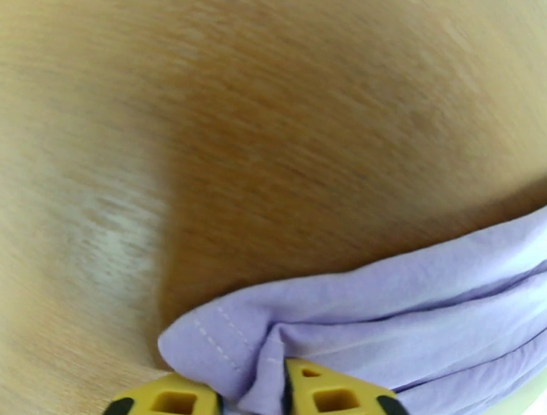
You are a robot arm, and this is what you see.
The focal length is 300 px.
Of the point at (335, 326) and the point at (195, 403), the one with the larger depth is the point at (335, 326).
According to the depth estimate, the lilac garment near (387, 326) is 8 centimeters from the camera.
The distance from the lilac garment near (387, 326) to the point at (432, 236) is 3 centimeters.
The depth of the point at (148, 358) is 8 centimeters.
